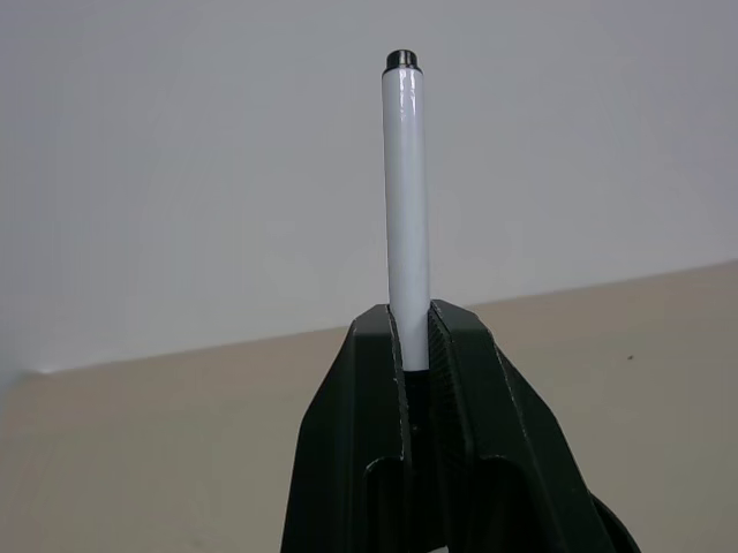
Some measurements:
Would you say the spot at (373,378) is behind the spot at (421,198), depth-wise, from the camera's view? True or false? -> False.
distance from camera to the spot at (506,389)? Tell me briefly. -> Depth: 6.5cm.
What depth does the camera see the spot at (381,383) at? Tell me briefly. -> I'd say 6.7cm.
